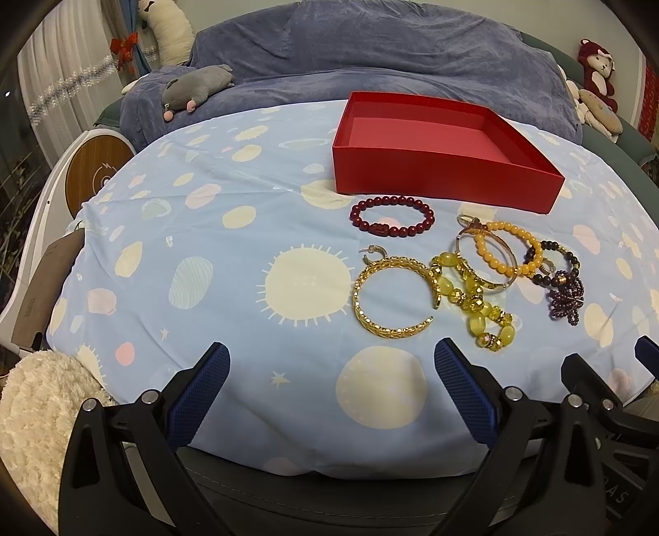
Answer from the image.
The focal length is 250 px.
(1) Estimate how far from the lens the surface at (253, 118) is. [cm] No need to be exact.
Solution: It's about 44 centimetres away.
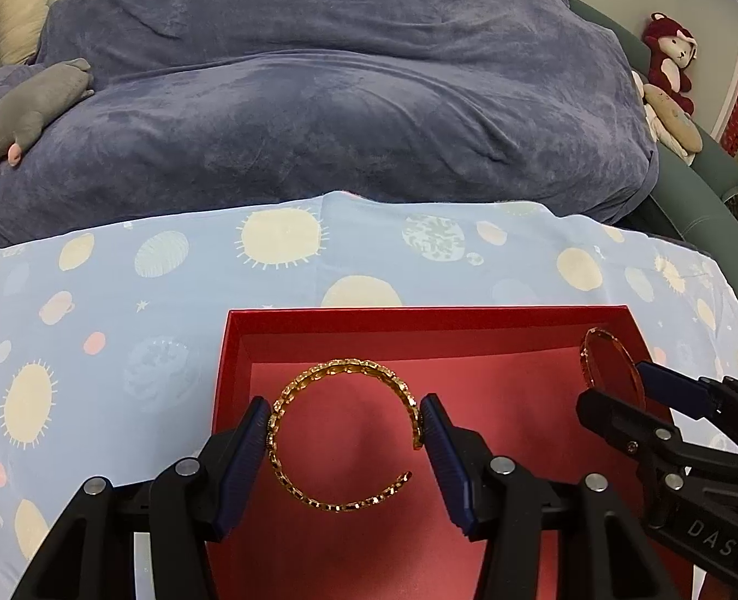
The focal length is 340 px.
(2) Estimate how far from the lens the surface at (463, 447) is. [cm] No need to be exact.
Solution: It's about 8 centimetres away.
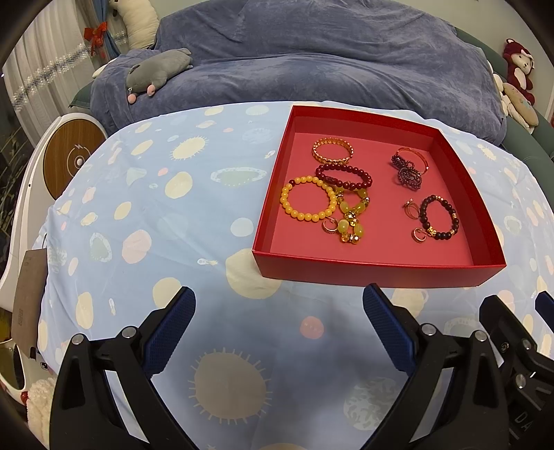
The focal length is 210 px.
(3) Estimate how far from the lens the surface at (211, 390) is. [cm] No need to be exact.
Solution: It's about 13 centimetres away.
